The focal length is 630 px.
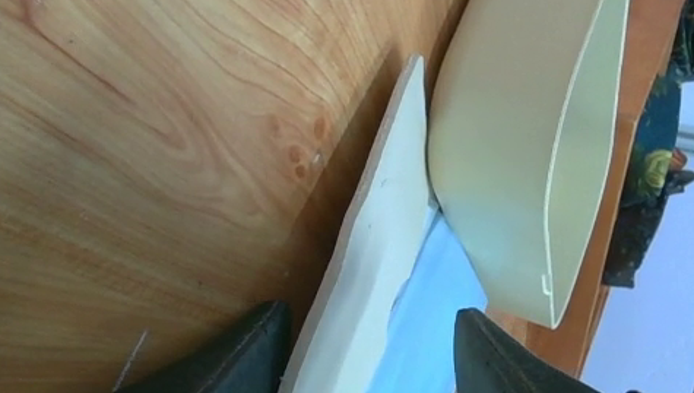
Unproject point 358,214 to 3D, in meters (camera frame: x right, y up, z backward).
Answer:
(0.003, -0.005, -0.158)

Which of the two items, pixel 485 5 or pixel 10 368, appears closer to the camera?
pixel 10 368

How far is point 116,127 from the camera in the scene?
0.321 ft

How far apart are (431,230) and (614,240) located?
11.49 inches

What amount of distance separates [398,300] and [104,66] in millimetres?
124

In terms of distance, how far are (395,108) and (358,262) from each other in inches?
1.62

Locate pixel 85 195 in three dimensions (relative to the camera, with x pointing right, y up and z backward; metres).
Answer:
(-0.039, 0.000, -0.095)

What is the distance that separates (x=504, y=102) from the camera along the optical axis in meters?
0.183

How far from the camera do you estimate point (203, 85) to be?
0.368ft

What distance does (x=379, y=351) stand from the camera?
189 millimetres

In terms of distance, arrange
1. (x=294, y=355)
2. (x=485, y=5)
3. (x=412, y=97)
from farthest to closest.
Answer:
(x=485, y=5)
(x=412, y=97)
(x=294, y=355)

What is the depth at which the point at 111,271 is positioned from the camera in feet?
0.339

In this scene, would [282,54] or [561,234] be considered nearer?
[282,54]

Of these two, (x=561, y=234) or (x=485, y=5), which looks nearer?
(x=485, y=5)

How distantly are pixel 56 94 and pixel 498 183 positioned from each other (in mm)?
141

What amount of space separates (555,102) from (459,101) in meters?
0.028

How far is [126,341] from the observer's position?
0.110 m

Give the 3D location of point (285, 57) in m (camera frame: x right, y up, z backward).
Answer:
(-0.013, 0.028, -0.132)

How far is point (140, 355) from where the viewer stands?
0.114 m

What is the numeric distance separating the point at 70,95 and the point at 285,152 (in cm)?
5.7

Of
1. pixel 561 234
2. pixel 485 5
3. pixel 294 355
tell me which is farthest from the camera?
pixel 561 234

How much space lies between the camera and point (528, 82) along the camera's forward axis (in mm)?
180

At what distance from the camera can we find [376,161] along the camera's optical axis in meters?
0.162
